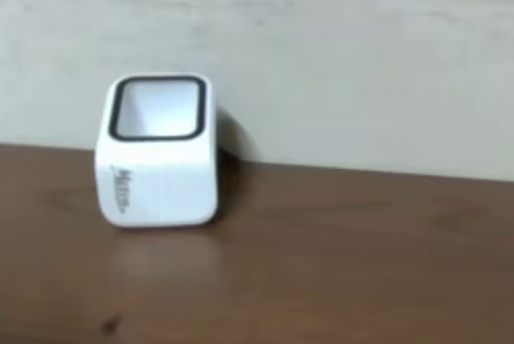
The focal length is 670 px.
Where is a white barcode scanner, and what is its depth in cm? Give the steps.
Location: (157, 149)
Edge pixels: (95, 150), (214, 150)
Span in pixels = 214 - 95 = 119 px
Real span ≈ 8.7 cm
Distance from the camera = focal length × real span / span in pixels = 670 × 8.7 / 119 = 49.0 cm
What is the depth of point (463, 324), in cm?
41.8
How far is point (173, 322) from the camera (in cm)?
41.2
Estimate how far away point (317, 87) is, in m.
0.592
